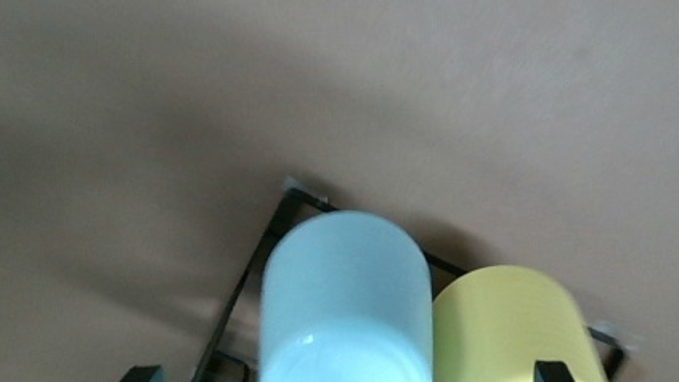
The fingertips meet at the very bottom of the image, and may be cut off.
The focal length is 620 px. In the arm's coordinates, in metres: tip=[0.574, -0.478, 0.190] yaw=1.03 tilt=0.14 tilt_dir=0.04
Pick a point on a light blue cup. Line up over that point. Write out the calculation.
Light blue cup: at (347, 337)
Spot straight below the gripper: (349, 260)
Offset right in the picture: about -0.001 m
Offset up in the picture: about -0.016 m
Picture right, in the arm's axes = (cos(yaw), sin(yaw)) = (cos(1.03), sin(1.03)) = (0.515, 0.857)
Picture up, in the arm's axes = (-sin(yaw), cos(yaw)) = (-0.857, 0.515)
Move = offset right * picture right + offset up * picture up = -0.001 * (0.515, 0.857) + (-0.016) * (-0.857, 0.515) = (0.013, -0.009) m
New position = tip + move = (0.574, -0.478) + (0.013, -0.009) = (0.587, -0.487) m
Length of the move = sqrt(0.013^2 + (-0.009)^2) = 0.016 m
Lined up before moving (within 0.02 m)? 0.016 < 0.02, so yes
